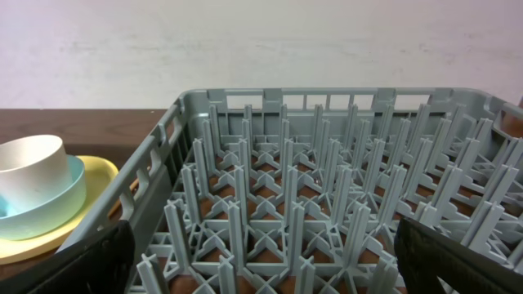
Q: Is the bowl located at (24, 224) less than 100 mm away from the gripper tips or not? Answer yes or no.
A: no
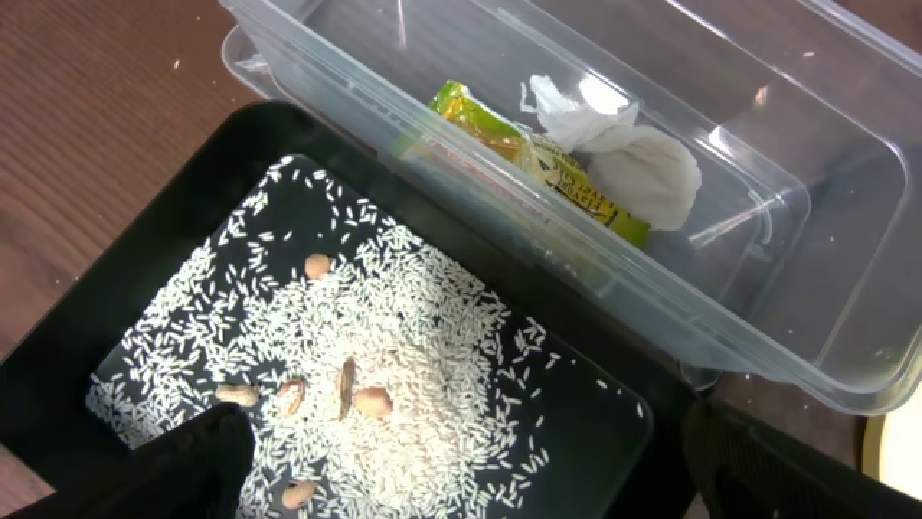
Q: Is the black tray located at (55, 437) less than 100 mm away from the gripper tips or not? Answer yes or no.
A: no
